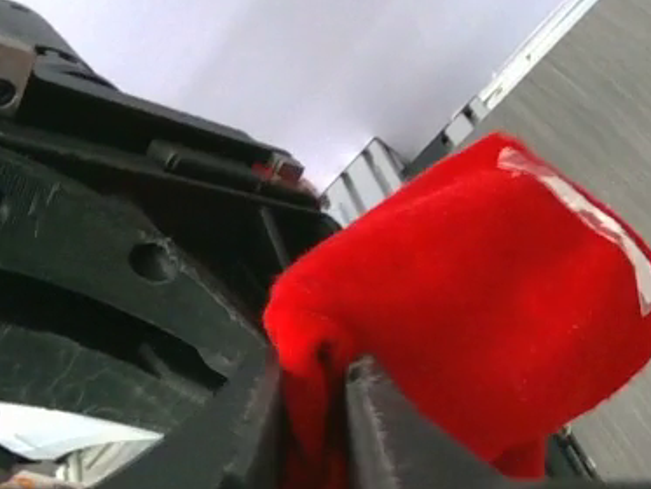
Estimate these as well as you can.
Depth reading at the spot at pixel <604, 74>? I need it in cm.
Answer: 53.0 cm.
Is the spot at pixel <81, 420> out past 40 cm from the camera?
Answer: No.
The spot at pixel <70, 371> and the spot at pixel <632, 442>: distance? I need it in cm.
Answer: 33.6 cm.
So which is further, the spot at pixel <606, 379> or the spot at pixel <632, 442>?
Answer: The spot at pixel <632, 442>.
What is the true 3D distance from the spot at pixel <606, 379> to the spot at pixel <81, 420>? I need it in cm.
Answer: 10.9 cm.
